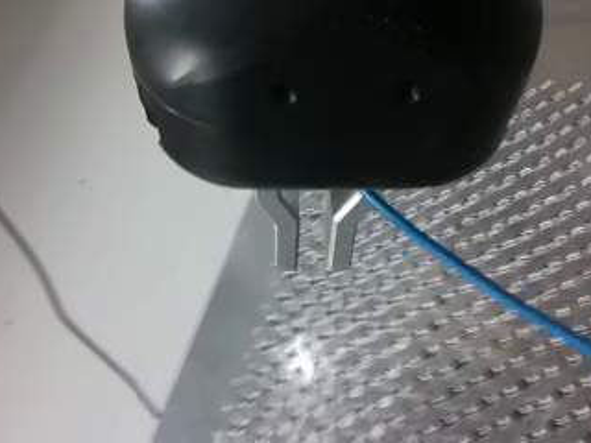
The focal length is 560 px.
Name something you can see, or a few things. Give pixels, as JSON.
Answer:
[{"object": "cable", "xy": [497, 296]}]

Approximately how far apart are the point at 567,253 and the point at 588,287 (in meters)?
0.025

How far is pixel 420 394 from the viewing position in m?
0.367

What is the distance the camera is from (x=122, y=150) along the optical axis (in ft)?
1.789

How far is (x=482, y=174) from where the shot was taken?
0.425 metres

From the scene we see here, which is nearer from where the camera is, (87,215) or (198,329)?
(198,329)

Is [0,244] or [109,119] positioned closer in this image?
[0,244]

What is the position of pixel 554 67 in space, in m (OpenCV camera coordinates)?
(0.200, -0.119, 0.450)

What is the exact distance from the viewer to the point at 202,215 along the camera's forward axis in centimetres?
48.4

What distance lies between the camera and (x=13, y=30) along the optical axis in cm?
69.4

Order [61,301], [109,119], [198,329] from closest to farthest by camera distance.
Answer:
1. [198,329]
2. [61,301]
3. [109,119]

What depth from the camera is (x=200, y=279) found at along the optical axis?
455mm

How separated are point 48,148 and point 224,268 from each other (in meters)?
0.260

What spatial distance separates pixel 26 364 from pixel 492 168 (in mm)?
407

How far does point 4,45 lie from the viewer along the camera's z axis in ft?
2.245

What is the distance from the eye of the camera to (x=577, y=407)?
0.340 meters

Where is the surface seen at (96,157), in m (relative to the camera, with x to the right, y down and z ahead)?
(-0.197, -0.063, 0.552)

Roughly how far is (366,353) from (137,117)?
0.335 metres
